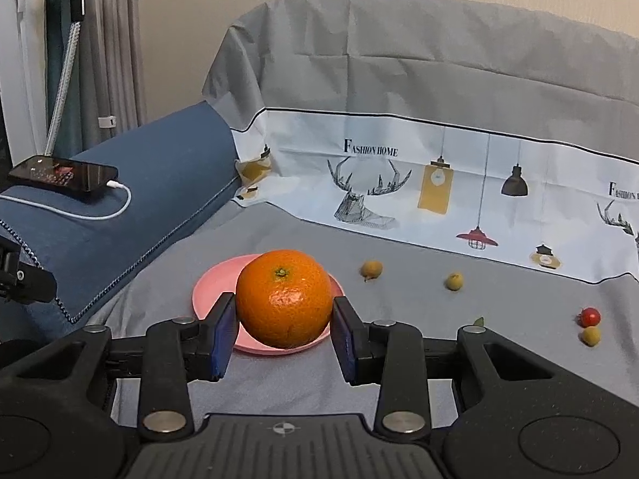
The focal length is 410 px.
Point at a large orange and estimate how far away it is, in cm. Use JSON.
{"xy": [283, 306], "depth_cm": 12.2}
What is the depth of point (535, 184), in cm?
71.7
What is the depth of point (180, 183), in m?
0.655
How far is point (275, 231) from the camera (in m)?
0.711
